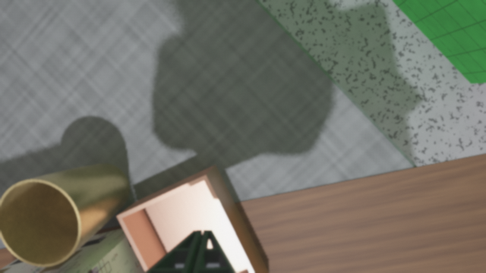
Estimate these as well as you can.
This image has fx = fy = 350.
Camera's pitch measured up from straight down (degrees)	9°
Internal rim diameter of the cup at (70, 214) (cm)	4.3 cm
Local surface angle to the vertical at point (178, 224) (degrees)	90°
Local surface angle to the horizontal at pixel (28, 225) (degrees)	87°
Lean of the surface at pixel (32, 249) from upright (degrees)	2°
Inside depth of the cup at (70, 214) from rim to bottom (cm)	6.5 cm
